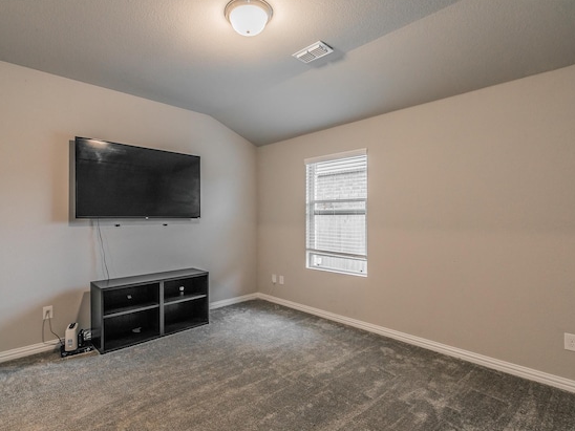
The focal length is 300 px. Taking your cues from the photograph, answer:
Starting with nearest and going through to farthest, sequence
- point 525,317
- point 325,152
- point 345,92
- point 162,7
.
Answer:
point 162,7, point 525,317, point 345,92, point 325,152

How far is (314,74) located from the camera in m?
2.90

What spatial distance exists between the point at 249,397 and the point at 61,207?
2483 millimetres

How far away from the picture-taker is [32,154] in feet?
8.89

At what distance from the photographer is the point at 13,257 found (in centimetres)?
261

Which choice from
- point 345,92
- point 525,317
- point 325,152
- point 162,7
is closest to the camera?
point 162,7

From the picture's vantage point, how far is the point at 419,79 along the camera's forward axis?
2.71 m

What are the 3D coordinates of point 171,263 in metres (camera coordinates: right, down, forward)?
(-1.44, 0.60, 3.68)

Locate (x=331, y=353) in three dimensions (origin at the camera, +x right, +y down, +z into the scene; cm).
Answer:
(40, 128, 279)

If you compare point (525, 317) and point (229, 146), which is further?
point (229, 146)

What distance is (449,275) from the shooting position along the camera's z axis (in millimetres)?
2853

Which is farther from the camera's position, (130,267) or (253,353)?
(130,267)

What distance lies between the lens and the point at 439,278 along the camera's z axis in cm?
291

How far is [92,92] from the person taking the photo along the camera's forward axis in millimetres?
3072

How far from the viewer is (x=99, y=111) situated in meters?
3.12

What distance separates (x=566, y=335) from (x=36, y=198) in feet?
14.9

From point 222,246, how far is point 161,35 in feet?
8.81

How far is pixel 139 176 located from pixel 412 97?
9.53 ft

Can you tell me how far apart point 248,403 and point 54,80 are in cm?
334

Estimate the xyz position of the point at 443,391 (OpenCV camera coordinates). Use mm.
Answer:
(1121, 1273, 2208)

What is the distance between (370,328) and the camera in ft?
11.0

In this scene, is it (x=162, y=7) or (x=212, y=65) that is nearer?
(x=162, y=7)

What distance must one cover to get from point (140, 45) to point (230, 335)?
9.33 feet
